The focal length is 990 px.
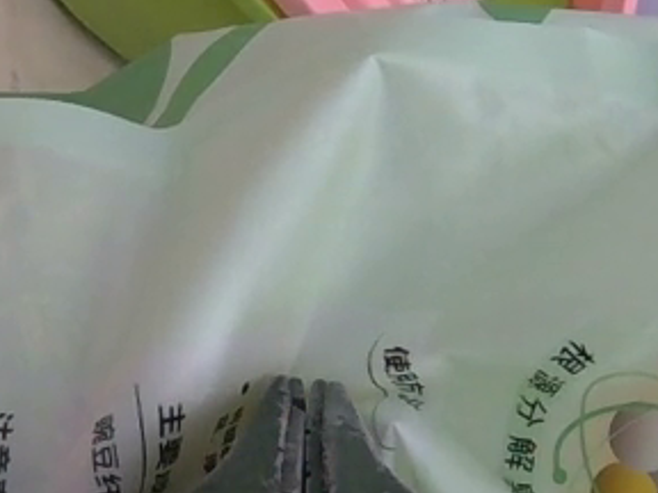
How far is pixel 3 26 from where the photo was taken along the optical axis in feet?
0.921

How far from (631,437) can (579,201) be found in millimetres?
36

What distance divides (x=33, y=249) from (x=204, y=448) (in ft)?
0.121

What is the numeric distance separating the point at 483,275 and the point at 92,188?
5.8 centimetres

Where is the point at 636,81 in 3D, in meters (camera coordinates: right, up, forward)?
(0.046, 0.025, 0.150)

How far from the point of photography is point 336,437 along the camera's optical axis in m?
0.118

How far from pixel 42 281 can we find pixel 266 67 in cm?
5.0

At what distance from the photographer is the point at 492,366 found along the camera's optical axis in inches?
5.28

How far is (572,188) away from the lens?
145 millimetres

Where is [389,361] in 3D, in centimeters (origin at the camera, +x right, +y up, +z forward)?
(0.9, -1.6, 14.0)

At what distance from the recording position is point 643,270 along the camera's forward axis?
0.133 meters

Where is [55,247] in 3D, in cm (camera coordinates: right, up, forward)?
(-3.9, 0.0, 13.9)

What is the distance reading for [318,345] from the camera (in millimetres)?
143

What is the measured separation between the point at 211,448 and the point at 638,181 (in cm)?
7.2

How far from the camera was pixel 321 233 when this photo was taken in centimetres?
14.3

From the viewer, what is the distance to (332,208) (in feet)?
0.470

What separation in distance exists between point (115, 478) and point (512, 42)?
8.6cm

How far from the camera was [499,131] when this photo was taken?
14.6 centimetres
